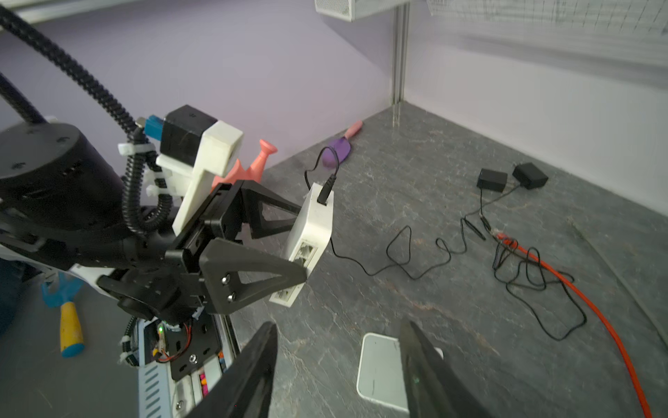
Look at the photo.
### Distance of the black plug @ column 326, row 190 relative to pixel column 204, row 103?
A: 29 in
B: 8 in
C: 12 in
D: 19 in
D: 19 in

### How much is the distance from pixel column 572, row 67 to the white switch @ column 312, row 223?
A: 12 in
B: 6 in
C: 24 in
C: 24 in

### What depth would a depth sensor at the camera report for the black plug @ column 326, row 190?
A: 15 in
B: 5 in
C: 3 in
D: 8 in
D: 8 in

